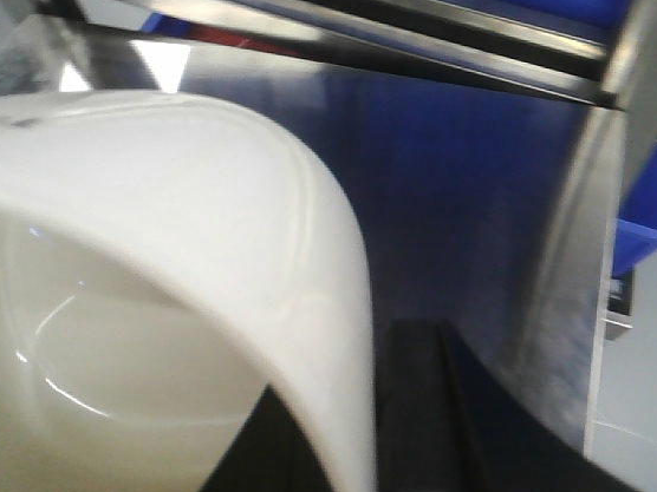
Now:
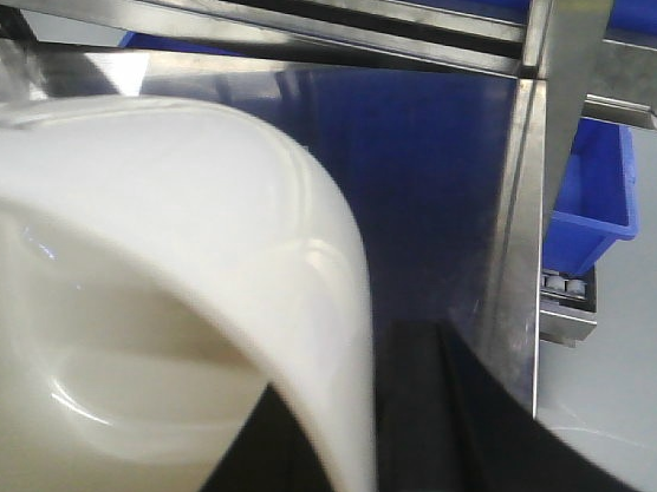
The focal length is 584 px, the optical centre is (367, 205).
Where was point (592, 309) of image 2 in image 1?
[627, 312]
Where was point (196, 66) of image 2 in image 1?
[252, 65]
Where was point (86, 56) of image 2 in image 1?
[133, 44]
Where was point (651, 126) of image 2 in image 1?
out of view
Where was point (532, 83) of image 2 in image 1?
[608, 111]
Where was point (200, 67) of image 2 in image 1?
[256, 66]
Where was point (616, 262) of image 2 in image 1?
[653, 260]
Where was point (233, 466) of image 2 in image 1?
on the gripper
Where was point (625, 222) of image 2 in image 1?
out of view
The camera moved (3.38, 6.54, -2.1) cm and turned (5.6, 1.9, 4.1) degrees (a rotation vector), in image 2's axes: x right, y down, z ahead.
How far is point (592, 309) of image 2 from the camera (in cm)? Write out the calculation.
In image 1: (627, 312)
Lens distortion: small
Corrected for the turn = (627, 312) rotated by (-5.6, -1.9, -4.1) degrees = (618, 352)
Shift in y = 352 - 309 = 43 px
Pixels from centre = 352 - 205 = 147 px
Depth = (focal length * move down - pixels from centre * move ahead) / shift = (584 * 6.54 - 147 * (-2.1)) / 43 = (3819.36 - (-308.7)) / 43 = 4128.06 / 43 = 96.0 cm
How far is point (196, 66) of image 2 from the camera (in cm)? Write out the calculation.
In image 1: (252, 65)
Lens distortion: small
Corrected for the turn = (252, 65) rotated by (-5.6, -1.9, -4.1) degrees = (226, 132)
Shift in y = 132 - 66 = 66 px
Pixels from centre = 132 - 205 = -73 px
Depth = (focal length * move down - pixels from centre * move ahead) / shift = (584 * 6.54 - (-73) * (-2.1)) / 66 = (3819.36 - 153.3) / 66 = 3666.06 / 66 = 55.5 cm
